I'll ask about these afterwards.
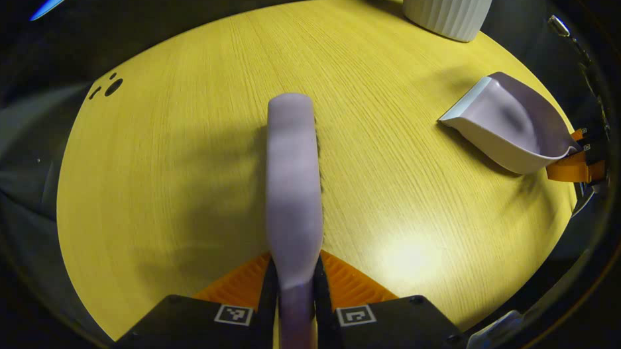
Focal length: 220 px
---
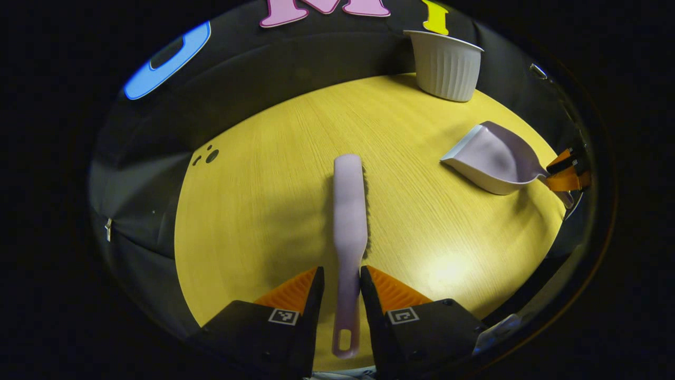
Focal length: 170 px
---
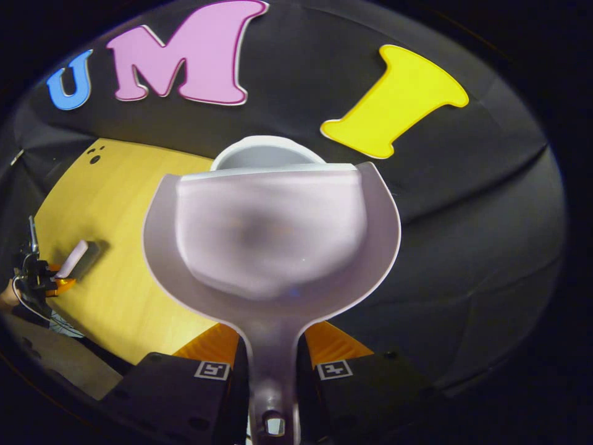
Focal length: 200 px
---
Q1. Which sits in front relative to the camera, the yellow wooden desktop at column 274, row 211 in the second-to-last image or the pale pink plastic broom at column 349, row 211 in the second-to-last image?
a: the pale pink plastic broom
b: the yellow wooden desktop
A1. a

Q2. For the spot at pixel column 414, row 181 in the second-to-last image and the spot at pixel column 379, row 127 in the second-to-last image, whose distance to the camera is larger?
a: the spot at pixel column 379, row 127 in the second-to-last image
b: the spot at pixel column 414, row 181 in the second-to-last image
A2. a

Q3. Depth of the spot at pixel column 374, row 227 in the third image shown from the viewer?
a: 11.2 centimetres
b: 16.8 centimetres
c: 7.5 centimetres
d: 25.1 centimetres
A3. b

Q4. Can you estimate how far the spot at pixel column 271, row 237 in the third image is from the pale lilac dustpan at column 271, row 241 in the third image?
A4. 0.4 centimetres.

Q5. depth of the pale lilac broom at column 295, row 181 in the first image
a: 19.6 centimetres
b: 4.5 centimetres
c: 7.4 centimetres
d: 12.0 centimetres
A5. d

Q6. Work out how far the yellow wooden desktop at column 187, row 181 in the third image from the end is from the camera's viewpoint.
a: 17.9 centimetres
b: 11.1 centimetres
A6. a

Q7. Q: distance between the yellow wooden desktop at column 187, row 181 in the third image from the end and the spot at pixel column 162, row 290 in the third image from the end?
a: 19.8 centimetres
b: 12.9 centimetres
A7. b

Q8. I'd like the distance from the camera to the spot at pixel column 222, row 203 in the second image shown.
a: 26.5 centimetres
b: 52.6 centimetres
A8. a

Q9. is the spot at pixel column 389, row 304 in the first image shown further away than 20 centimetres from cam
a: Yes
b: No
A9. b

